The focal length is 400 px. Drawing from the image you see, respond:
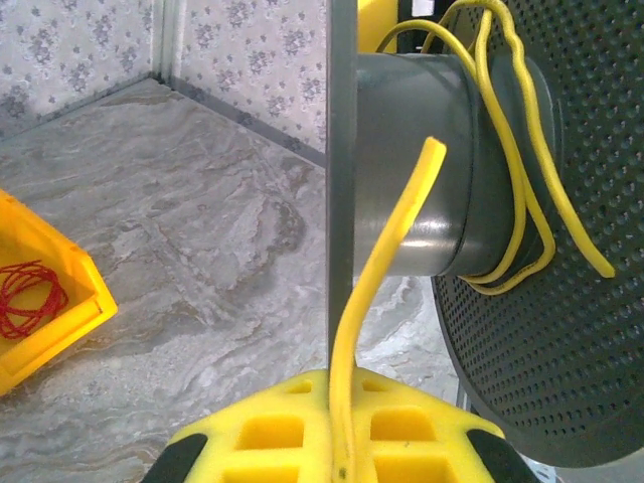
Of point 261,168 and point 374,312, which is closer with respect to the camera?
point 374,312

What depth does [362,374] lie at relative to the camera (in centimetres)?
8.6

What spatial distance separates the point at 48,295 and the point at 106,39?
1.529 feet

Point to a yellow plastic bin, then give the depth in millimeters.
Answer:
[76, 313], 380 millimeters

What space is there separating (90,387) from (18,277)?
143 mm

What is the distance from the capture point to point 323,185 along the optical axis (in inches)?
28.43

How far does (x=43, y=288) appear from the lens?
0.421 metres

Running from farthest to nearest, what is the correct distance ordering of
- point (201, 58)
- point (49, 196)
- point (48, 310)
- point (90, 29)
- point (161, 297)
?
point (201, 58) → point (90, 29) → point (49, 196) → point (161, 297) → point (48, 310)

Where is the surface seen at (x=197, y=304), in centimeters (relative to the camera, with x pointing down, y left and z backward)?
(7.6, 15.7, -47.9)

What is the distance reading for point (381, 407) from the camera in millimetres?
71

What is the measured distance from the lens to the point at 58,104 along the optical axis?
24.72 inches

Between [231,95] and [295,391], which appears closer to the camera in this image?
[295,391]

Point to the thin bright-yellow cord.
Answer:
(516,191)

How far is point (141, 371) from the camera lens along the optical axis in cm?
40.5

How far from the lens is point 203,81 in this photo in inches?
32.23

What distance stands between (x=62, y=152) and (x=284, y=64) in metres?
0.404

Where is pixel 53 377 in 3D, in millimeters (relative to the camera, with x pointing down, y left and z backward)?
(130, 262, -375)

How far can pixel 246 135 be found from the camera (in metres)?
0.747

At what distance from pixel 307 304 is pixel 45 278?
302mm
